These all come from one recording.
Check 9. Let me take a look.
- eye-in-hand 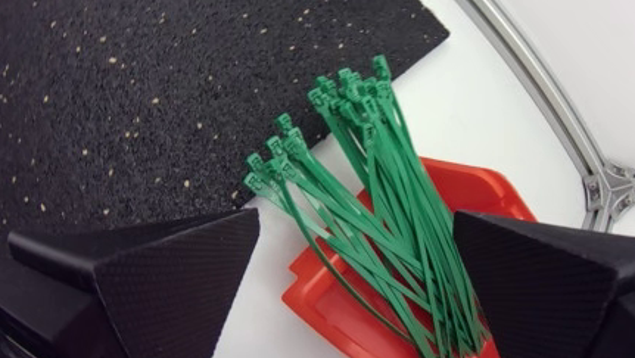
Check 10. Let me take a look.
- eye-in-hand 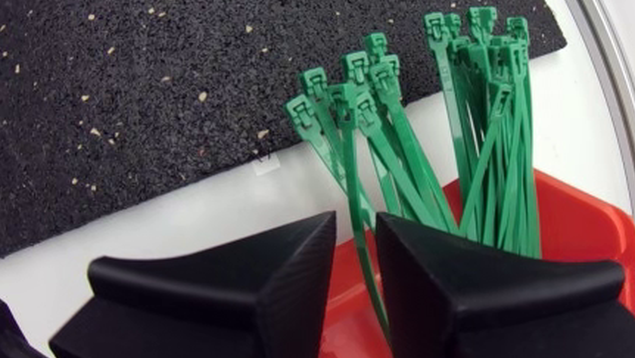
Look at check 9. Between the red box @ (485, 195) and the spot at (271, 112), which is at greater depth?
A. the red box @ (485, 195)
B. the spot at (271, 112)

B. the spot at (271, 112)

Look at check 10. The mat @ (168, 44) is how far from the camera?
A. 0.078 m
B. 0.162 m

B. 0.162 m

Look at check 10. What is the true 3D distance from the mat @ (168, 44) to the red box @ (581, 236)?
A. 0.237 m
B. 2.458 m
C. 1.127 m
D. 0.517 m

A. 0.237 m

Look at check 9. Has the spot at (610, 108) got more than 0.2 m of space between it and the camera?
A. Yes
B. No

A. Yes

